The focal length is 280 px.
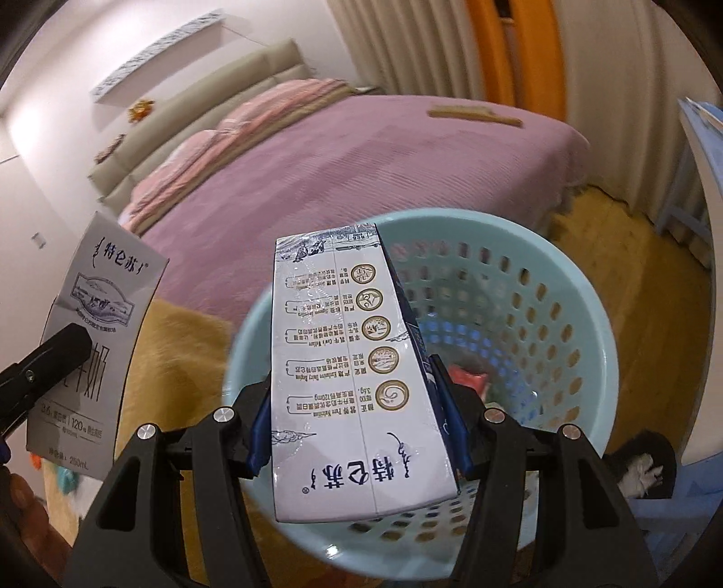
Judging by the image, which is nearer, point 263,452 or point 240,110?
point 263,452

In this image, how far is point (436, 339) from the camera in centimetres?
34.9

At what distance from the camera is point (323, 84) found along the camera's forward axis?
4.617 ft

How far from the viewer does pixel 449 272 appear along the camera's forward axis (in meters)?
0.266

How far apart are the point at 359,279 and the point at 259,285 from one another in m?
0.450

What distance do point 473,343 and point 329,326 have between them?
270mm

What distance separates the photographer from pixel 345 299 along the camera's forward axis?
11.2cm

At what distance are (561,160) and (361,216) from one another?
668mm

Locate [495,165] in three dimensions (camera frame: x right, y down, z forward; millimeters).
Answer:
(313, -299, 545)

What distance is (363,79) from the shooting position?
6.571 feet

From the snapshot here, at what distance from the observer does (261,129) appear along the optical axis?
1.316 m

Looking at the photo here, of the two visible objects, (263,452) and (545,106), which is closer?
(263,452)

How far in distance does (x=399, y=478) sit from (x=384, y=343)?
0.156 ft

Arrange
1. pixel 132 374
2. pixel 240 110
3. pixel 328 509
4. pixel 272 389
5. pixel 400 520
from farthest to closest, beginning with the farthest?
1. pixel 240 110
2. pixel 132 374
3. pixel 400 520
4. pixel 272 389
5. pixel 328 509

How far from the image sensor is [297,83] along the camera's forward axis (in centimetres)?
144.5

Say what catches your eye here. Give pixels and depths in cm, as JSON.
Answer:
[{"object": "white carton", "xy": [343, 362], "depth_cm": 9.6}]

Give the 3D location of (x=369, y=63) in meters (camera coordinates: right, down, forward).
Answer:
(0.075, -1.955, 1.762)

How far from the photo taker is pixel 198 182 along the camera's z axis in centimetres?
125.5
